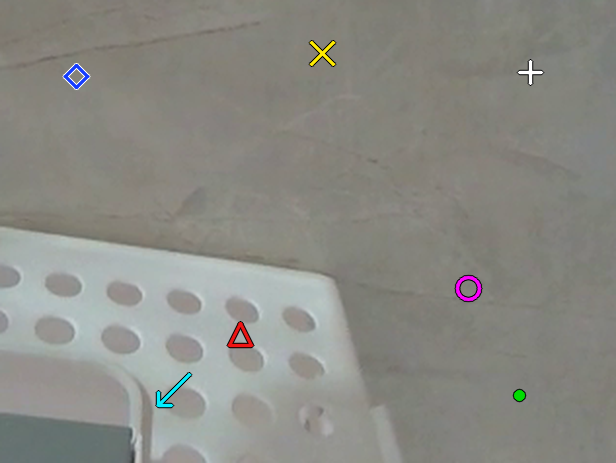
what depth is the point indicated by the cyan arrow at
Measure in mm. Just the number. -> 152
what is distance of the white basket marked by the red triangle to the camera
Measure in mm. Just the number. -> 181
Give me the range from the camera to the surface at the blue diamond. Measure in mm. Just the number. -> 167
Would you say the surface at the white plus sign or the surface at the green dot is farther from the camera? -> surface at the green dot
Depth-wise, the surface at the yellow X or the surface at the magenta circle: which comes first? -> surface at the yellow X
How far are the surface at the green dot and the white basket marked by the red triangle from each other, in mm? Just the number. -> 123
